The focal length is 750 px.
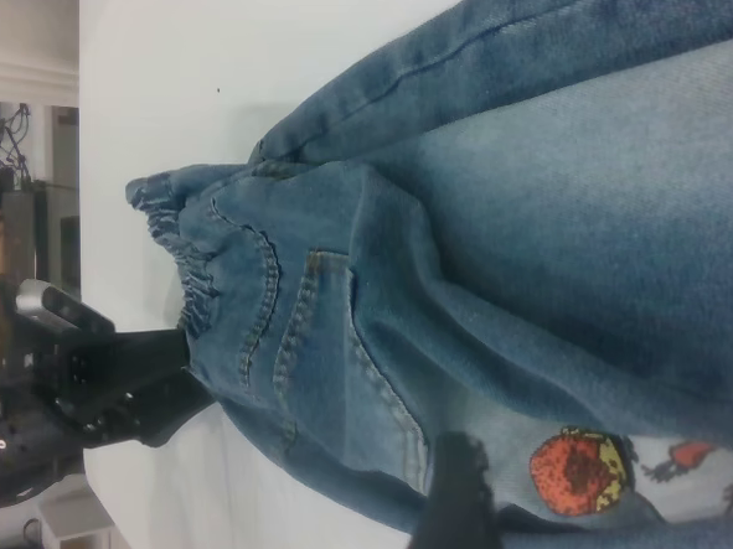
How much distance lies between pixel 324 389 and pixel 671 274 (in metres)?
0.15

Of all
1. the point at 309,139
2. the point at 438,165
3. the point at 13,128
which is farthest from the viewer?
the point at 13,128

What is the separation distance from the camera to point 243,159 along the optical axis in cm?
46.4

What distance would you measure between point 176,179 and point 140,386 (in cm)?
11.7

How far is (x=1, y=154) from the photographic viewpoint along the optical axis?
1746 mm

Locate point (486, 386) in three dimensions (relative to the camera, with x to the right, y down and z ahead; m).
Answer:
(0.038, 0.035, 0.237)

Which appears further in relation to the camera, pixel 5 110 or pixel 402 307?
pixel 5 110

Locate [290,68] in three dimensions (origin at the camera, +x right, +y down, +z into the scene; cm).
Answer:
(-4.1, -11.1, 40.8)

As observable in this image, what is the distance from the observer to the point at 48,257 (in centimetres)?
158.5

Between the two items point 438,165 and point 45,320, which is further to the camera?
point 45,320

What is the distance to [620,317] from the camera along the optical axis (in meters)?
0.23

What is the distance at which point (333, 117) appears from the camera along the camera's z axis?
1.170ft

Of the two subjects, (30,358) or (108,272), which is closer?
(30,358)

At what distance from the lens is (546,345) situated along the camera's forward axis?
0.22 meters

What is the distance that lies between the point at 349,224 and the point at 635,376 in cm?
12.7

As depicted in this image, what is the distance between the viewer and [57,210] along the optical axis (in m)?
1.55

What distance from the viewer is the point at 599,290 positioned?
0.23 metres

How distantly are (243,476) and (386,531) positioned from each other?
0.16m

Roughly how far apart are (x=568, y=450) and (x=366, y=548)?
0.18 m

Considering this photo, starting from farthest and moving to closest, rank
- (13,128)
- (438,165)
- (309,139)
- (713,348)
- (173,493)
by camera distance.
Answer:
(13,128) > (173,493) > (309,139) > (438,165) > (713,348)

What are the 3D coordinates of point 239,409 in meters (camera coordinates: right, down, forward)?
(-0.069, 0.074, 0.410)

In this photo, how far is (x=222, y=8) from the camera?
474 mm

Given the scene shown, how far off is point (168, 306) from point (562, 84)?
417 mm
